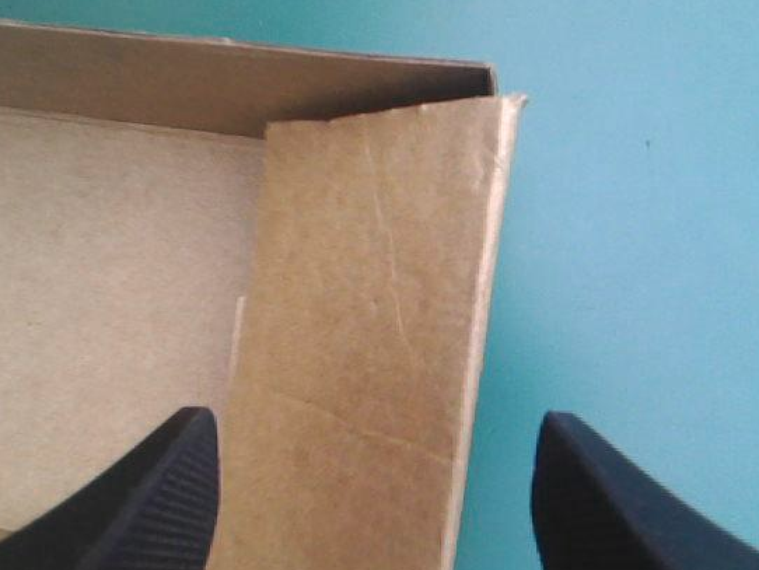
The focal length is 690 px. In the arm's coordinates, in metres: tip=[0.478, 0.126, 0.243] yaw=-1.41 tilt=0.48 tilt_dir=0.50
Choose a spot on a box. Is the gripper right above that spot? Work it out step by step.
Box: at (247, 214)
Where the gripper would land: (434, 396)
Error right in the image ≈ -0.075 m
Error up in the image ≈ 0.070 m
Image right, in the arm's axes = (cos(yaw), sin(yaw)) = (cos(-1.41), sin(-1.41)) = (0.160, -0.987)
Image up, in the arm's axes = (-sin(yaw), cos(yaw)) = (0.987, 0.160)
Move = error right × image right + error up × image up = -0.075 × (0.160, -0.987) + 0.070 × (0.987, 0.160) = (0.057, 0.085) m
Target = tip + move = (0.478, 0.126) + (0.057, 0.085) = (0.535, 0.211) m
Distance to move = √(0.057² + 0.085²) = 0.102 m
Lined up (within 0.02 m)? 0.102 ≥ 0.02, so no
